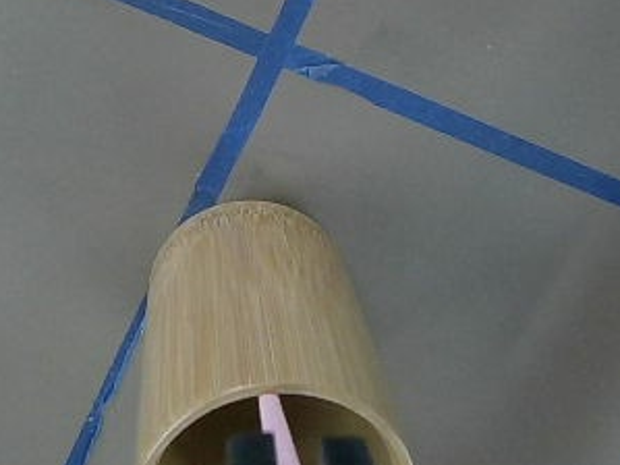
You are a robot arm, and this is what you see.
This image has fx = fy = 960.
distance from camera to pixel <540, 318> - 41.6 centimetres
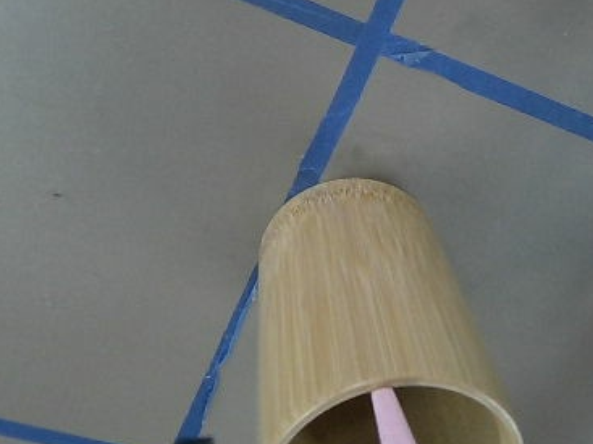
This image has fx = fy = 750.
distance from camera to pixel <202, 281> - 34.1 centimetres
